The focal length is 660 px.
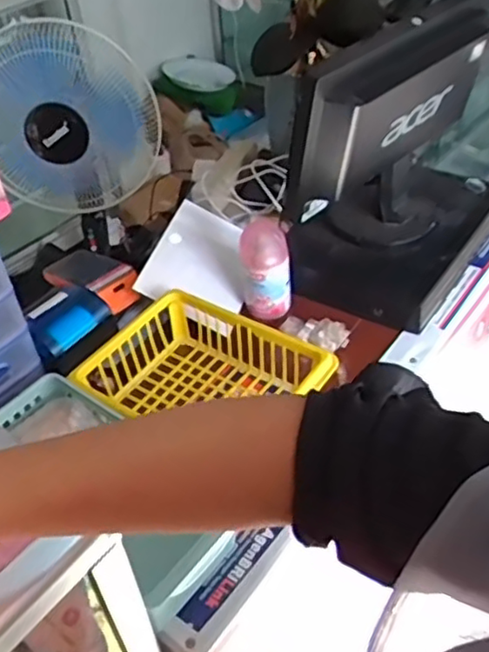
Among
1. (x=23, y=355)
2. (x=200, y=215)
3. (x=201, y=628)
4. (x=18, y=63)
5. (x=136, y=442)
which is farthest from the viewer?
(x=18, y=63)

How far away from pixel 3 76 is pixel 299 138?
83.7 centimetres

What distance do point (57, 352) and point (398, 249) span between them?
1.558 ft

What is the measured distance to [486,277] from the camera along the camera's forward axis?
0.936m

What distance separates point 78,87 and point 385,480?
4.125ft

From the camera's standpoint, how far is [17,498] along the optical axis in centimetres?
33.6

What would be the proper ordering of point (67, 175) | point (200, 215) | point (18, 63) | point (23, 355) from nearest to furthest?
point (23, 355), point (200, 215), point (18, 63), point (67, 175)

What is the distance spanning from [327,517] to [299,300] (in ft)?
1.868

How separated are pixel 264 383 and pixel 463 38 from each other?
49.0cm

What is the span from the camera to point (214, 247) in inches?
37.62

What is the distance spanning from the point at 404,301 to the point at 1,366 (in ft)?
1.669

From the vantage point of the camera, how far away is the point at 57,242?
2142 millimetres

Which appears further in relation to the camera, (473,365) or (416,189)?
(473,365)

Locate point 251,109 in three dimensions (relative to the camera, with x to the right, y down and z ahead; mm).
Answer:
(26, -875, 2646)

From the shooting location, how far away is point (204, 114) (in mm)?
2601

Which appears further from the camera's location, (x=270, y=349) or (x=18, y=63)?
(x=18, y=63)

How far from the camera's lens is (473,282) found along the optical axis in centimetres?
92.7

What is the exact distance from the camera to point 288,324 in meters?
0.884

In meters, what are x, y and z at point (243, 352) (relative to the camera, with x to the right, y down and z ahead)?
(-0.002, 0.034, 0.838)

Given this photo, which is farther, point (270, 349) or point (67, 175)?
point (67, 175)

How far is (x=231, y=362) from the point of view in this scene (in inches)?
33.73

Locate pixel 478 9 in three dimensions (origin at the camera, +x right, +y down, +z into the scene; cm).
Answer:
(29.1, -39.4, 81.5)

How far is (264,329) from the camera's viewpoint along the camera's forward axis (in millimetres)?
792
